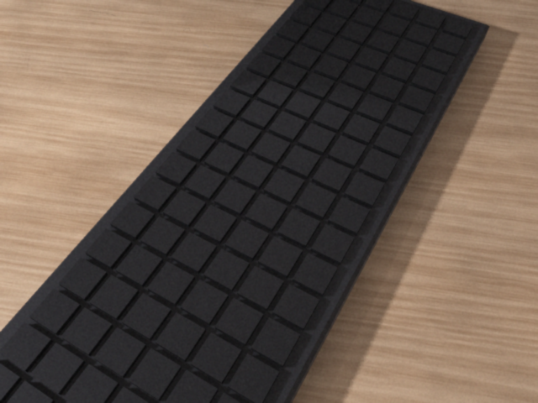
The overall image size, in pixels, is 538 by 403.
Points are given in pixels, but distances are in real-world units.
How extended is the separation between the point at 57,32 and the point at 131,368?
26.1 centimetres

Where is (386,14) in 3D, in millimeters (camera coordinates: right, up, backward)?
(81, 129, -360)

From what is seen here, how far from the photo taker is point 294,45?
1.119 feet

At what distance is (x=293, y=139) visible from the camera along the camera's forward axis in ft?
0.972

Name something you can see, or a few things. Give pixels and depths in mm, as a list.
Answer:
- keyboard (247, 217): 267 mm

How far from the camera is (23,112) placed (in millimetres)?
331

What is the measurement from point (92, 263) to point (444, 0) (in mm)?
314

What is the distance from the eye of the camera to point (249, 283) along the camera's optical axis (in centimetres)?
24.6

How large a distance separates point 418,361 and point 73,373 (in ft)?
0.505

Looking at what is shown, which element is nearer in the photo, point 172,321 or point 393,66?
point 172,321

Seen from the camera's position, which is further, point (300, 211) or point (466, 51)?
point (466, 51)

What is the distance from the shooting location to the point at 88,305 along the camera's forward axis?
9.59 inches

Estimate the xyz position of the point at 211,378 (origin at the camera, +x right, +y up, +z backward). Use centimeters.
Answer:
(-2.5, -7.6, -22.4)

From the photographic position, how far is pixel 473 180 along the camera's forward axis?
0.979 feet

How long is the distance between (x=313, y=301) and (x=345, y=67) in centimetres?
16.0

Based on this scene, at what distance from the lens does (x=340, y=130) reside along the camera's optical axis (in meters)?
0.302

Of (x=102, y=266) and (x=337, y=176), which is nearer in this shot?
(x=102, y=266)

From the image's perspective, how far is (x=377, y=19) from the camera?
35.3 centimetres
